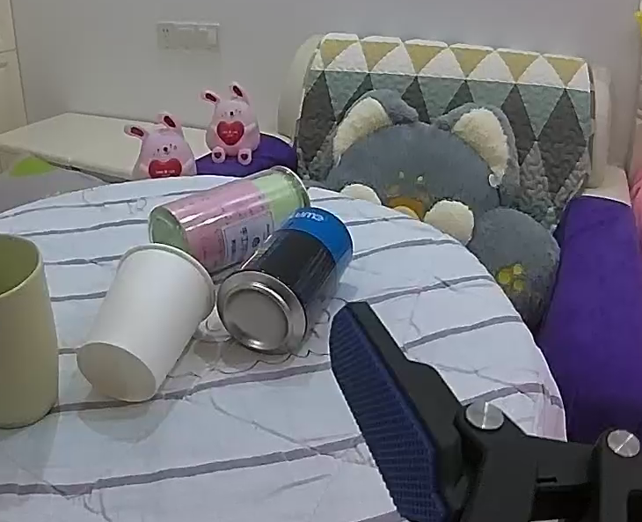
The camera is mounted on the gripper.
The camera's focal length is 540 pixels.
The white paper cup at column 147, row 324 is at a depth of 303 millimetres.
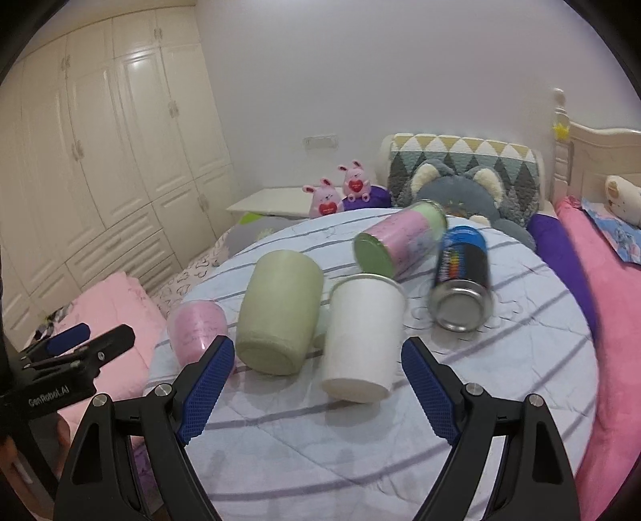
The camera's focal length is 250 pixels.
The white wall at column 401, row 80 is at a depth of 817 millimetres.
